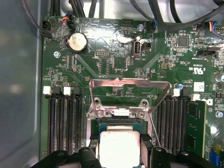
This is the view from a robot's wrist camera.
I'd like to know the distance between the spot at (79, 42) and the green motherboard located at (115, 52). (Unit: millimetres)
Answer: 42
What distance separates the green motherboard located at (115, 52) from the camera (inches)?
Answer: 6.4
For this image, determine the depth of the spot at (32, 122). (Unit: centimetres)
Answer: 14.5
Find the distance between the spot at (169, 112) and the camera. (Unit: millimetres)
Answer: 162
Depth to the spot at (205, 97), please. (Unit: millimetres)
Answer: 167
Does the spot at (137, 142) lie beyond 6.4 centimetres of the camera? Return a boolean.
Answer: True
